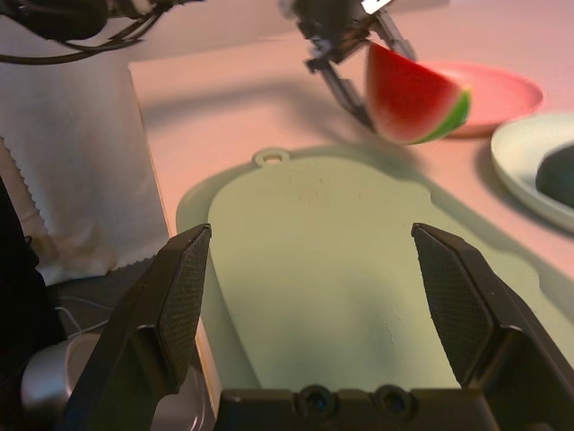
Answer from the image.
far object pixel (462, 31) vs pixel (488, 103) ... Pixel (462, 31).
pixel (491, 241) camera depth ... 25.5 centimeters.
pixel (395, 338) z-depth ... 20.2 centimeters.
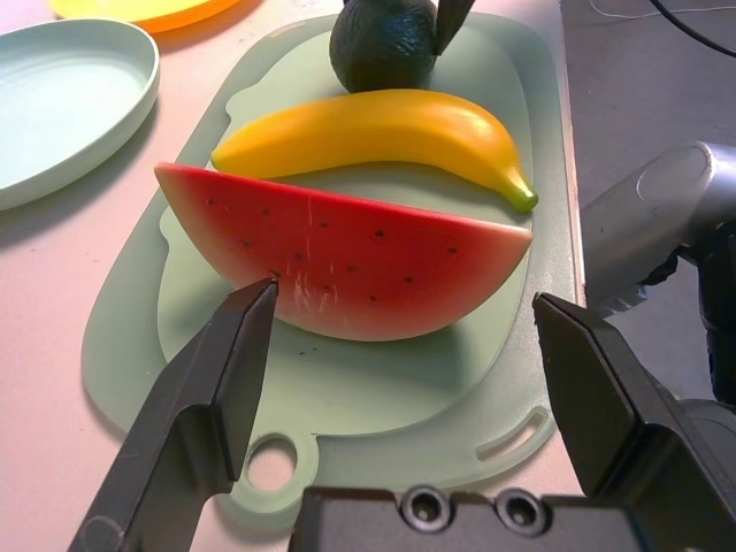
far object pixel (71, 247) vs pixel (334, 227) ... Pixel (71, 247).
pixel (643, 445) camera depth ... 7.9 centimeters.
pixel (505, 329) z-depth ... 18.1 centimeters.
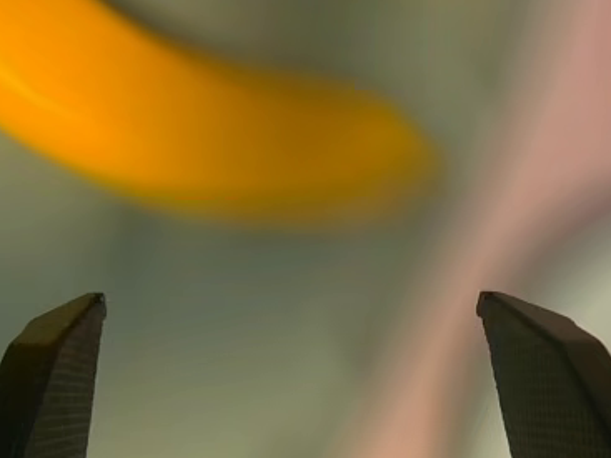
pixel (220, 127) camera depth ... 18.1 centimeters.
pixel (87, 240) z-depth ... 16.8 centimeters.
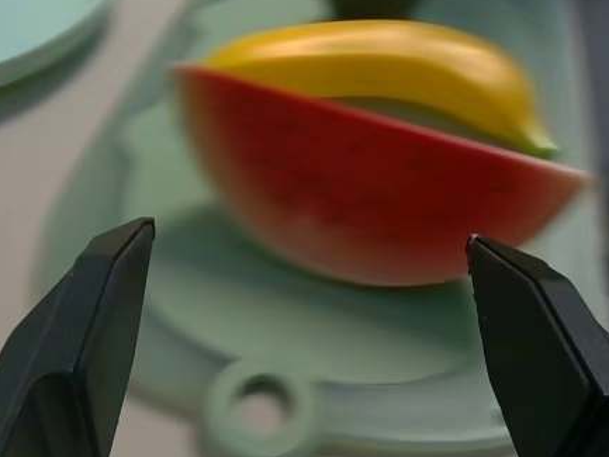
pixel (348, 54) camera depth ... 25.2 centimeters.
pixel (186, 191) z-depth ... 23.8 centimeters.
